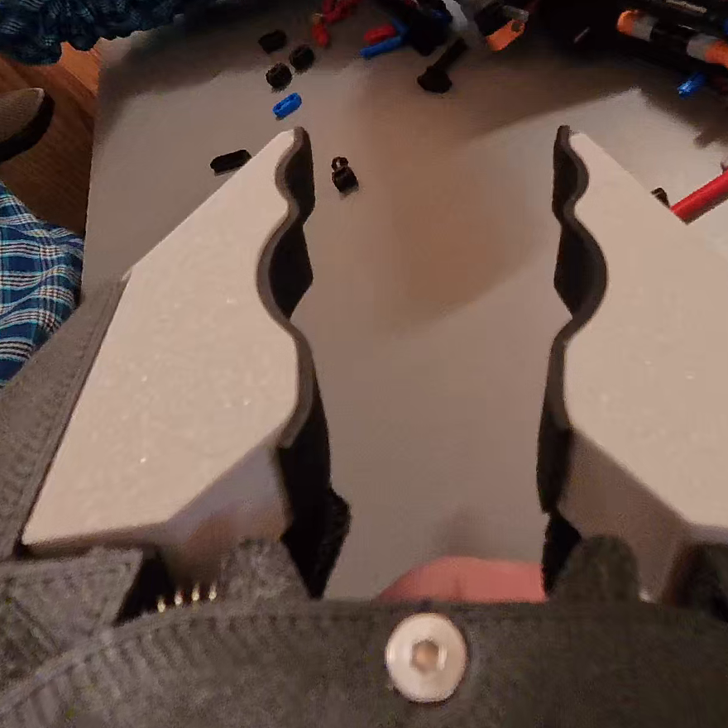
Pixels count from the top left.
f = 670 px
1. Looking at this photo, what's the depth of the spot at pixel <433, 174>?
245 millimetres.
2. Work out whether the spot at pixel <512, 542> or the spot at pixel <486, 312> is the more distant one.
The spot at pixel <486, 312> is the more distant one.
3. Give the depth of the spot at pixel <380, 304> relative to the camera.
Its depth is about 232 millimetres.
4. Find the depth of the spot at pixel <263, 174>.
Roughly 112 millimetres from the viewpoint.
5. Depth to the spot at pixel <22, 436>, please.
Depth: 78 millimetres.
